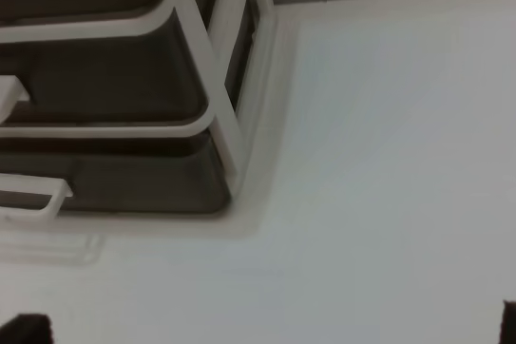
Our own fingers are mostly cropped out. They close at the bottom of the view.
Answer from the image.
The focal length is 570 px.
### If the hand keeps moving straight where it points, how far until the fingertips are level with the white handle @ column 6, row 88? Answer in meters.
The white handle @ column 6, row 88 is 0.251 meters ahead.

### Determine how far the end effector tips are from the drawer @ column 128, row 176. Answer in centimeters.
It's 32.6 centimeters.

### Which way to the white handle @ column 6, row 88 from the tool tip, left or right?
I'm going with left.

